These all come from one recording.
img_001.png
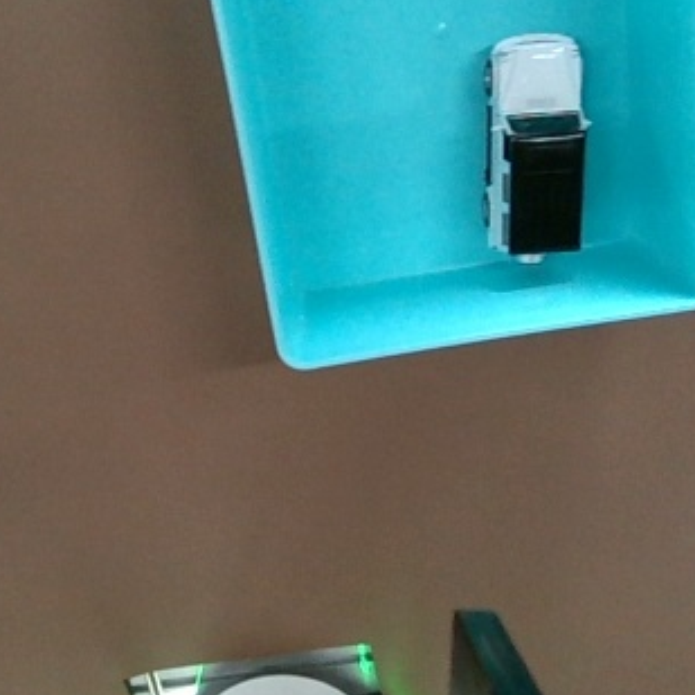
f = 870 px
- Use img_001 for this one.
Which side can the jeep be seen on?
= right
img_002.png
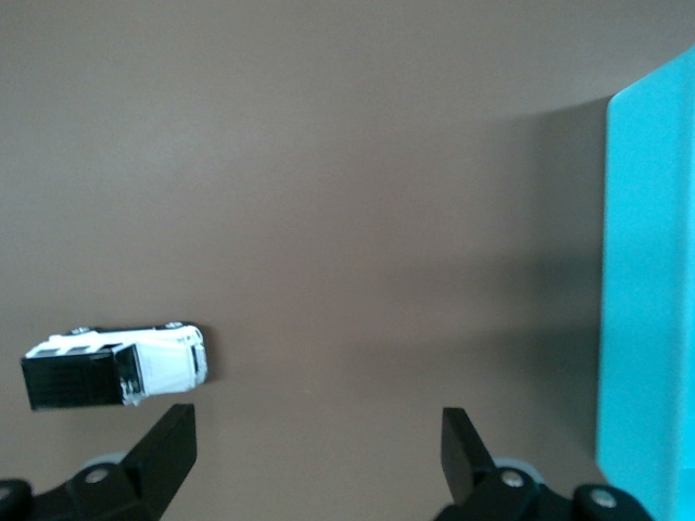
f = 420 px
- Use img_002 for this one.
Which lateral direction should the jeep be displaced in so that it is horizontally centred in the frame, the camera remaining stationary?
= right
